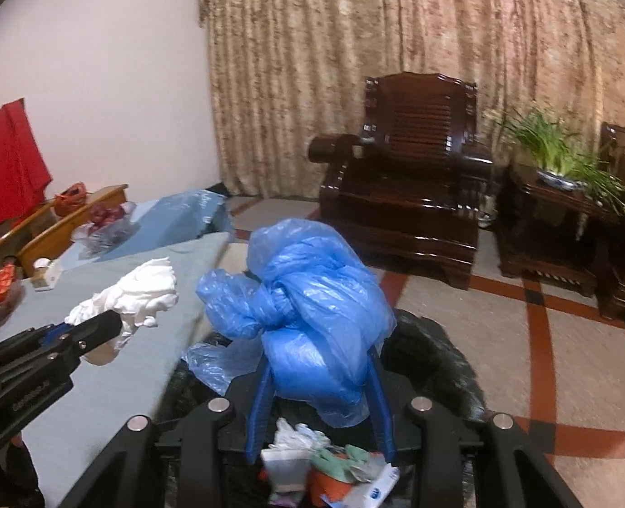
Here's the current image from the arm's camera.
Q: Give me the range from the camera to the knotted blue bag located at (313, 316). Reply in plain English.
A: Approximately 10.7 centimetres.
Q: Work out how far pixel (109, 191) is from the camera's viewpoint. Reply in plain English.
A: Somewhere near 137.5 centimetres.
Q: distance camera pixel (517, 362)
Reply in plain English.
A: Looks like 74.2 centimetres.
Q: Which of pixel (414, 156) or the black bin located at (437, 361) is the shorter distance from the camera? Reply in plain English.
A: That would be the black bin located at (437, 361).
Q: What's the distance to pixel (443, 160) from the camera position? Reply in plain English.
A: That's 144.9 centimetres.
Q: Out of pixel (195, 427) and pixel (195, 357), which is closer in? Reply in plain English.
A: Pixel (195, 427) is closest.
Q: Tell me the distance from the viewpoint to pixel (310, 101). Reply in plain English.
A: It's roughly 196.1 centimetres from the lens.
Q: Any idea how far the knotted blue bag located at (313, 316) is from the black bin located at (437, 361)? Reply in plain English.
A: ~23.0 centimetres
